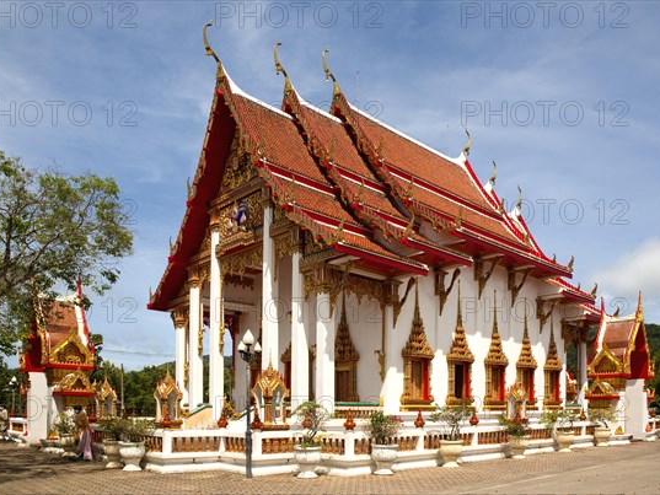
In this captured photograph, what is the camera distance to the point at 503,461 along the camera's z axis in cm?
1619

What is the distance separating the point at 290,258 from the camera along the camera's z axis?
19898 millimetres

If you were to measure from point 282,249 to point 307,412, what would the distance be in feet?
15.2

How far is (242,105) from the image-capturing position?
732 inches

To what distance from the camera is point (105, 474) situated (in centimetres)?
1405

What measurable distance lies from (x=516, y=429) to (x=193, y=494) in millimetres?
8307

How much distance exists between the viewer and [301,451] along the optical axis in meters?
13.5

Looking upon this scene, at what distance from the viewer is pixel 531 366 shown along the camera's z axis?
22.4 metres

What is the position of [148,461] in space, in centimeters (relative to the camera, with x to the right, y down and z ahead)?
(-342, 402, 1466)

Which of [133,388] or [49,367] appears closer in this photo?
[49,367]

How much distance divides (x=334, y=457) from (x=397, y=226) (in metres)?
6.53

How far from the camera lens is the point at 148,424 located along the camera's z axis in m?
15.0

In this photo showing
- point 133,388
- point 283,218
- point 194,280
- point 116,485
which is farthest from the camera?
point 133,388

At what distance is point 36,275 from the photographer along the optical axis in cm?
1512

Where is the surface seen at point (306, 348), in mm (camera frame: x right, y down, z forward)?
(-501, 2163, 16692)

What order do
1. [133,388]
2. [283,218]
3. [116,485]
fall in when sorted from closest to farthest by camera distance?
[116,485] → [283,218] → [133,388]

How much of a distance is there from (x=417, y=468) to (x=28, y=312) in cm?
809

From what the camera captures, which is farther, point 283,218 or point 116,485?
point 283,218

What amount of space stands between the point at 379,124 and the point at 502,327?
696cm

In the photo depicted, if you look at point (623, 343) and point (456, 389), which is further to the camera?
point (623, 343)

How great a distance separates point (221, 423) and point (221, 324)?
3.84m

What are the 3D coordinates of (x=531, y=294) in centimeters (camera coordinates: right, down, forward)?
(610, 141, 2349)

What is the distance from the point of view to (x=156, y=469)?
46.7 feet
